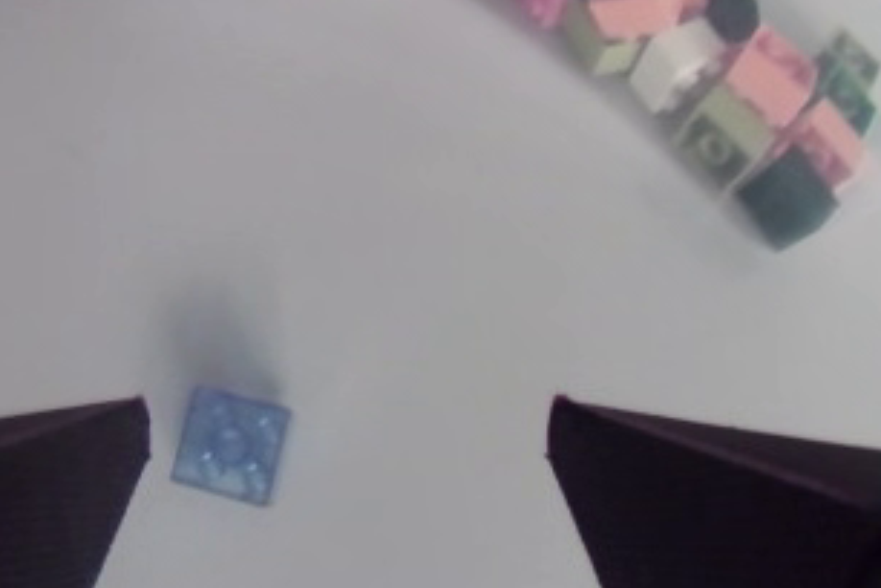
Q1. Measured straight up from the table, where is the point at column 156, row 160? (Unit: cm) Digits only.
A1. 0.0

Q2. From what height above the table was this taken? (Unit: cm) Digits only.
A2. 22.2

